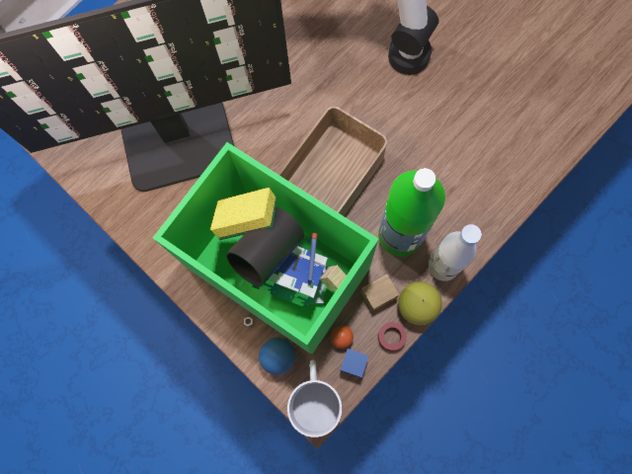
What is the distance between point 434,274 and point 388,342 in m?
0.156

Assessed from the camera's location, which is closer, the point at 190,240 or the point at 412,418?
the point at 190,240

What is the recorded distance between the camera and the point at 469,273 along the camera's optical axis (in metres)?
1.123

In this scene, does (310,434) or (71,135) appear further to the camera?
(71,135)

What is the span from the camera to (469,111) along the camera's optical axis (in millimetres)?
1213

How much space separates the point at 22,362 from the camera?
1.696m

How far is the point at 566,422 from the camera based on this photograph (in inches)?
63.55

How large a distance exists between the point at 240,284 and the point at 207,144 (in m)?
0.302

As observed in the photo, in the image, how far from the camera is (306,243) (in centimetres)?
114.4

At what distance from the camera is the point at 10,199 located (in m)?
1.832

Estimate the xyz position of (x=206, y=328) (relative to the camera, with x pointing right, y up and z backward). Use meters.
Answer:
(-0.208, -0.174, -1.108)

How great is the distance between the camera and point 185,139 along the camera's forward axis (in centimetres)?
120.2

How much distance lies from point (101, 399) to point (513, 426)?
1.166 meters

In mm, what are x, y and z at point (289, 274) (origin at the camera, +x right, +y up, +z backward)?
(-46, -65, -1018)

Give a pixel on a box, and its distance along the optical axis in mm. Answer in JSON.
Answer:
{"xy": [295, 277], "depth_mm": 1018}

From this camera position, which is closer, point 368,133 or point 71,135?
point 71,135

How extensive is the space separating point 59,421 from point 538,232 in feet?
4.944

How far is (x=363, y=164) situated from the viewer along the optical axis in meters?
1.184
